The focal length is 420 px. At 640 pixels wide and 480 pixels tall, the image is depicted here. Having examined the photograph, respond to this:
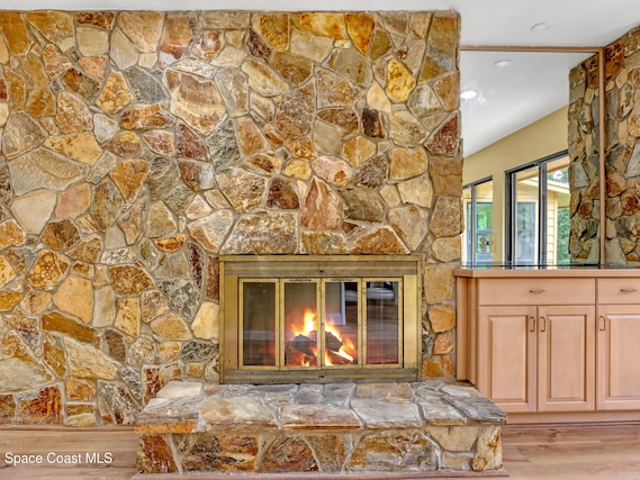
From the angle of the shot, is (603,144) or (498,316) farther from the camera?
(603,144)

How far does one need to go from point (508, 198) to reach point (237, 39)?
2.12 m

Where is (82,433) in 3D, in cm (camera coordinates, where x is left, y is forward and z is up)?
(139, 246, -113)

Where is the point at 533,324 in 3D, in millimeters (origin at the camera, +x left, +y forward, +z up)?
(-1257, 2482, -496)

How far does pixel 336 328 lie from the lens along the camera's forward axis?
2.59m

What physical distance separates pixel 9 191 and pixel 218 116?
1.33 meters

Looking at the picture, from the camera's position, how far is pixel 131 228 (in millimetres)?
2537

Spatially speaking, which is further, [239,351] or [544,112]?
[544,112]

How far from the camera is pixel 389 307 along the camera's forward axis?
2594mm

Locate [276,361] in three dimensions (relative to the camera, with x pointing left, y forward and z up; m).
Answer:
(0.27, 2.54, -0.73)

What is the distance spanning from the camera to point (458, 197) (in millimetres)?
2628

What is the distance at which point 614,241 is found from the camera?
9.62ft

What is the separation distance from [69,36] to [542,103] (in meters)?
3.18

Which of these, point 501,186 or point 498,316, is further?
point 501,186

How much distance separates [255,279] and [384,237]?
824 mm

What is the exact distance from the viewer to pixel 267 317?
2564 millimetres

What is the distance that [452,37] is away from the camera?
2.60m

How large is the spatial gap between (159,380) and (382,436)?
1377 mm

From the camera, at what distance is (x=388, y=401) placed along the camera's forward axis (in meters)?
2.22

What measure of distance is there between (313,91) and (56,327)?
6.92ft

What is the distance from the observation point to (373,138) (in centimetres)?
260
